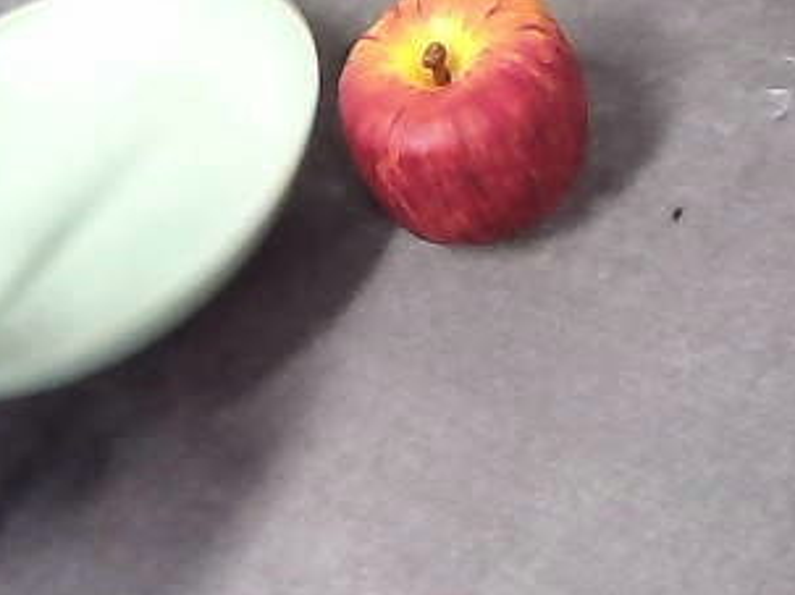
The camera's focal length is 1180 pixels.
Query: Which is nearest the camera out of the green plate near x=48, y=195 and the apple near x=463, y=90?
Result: apple
